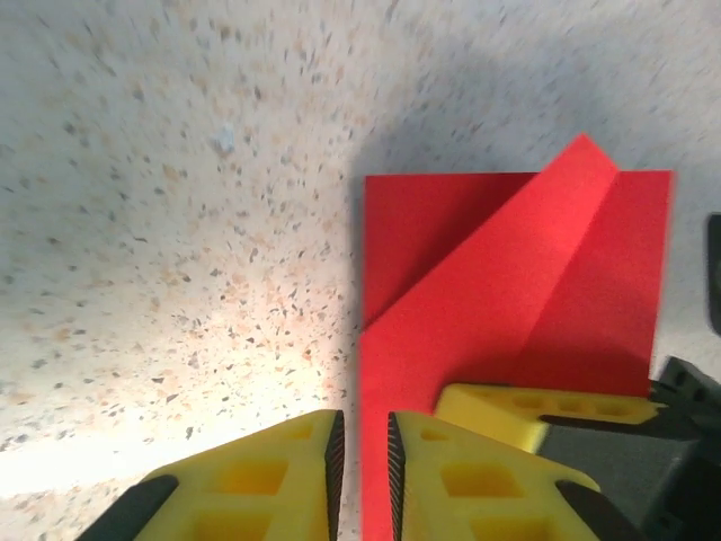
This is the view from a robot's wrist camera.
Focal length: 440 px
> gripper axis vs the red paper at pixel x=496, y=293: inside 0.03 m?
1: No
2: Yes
1: No
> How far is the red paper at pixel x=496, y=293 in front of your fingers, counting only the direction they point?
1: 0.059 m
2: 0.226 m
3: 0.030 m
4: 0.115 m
1: 0.059 m
